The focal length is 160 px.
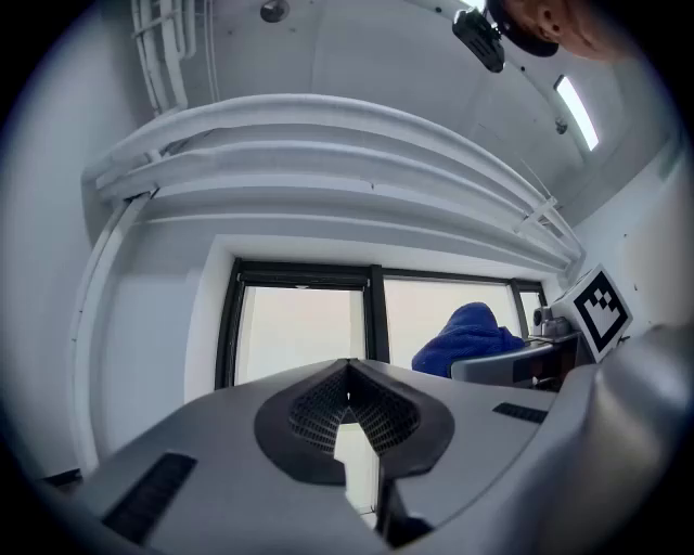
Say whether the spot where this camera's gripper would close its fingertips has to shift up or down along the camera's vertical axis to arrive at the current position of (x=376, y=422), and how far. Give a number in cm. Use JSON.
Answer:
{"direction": "down", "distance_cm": 2.3}

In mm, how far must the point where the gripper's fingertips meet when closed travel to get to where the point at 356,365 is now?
17

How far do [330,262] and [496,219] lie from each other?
45.60 inches

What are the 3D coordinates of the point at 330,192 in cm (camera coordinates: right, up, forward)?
(-8.3, 42.0, 74.6)

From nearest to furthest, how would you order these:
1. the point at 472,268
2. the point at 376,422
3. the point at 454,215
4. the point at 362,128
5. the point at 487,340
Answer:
the point at 376,422
the point at 487,340
the point at 362,128
the point at 454,215
the point at 472,268

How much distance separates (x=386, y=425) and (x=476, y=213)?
1.171m

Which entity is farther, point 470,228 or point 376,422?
point 470,228

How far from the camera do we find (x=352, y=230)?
825mm

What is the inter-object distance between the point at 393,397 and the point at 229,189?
1.063m

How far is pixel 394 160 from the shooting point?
24.23 inches

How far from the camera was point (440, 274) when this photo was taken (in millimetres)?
1158

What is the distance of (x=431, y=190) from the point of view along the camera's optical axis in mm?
717

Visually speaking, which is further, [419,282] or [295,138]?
[419,282]

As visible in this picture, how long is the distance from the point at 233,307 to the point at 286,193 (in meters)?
0.712

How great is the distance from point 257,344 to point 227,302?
0.302 meters

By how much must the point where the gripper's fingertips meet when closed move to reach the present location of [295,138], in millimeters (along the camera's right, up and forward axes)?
(-217, 621, 418)

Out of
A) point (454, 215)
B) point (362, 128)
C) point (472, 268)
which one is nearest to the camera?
point (362, 128)

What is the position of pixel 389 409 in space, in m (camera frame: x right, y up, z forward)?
(0.019, -0.060, 0.062)

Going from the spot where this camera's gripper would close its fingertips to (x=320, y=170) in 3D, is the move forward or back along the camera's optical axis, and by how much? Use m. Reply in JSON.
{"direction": "forward", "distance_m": 0.522}

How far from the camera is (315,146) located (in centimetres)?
55.9

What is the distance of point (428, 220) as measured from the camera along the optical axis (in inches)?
34.93

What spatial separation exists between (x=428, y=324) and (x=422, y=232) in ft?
2.023

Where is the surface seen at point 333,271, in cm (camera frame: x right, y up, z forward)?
(-8.7, 4.1, 103.4)

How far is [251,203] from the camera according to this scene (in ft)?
2.620

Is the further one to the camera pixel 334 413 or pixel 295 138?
pixel 295 138

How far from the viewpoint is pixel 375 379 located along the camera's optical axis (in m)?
0.072

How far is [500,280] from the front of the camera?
1293mm
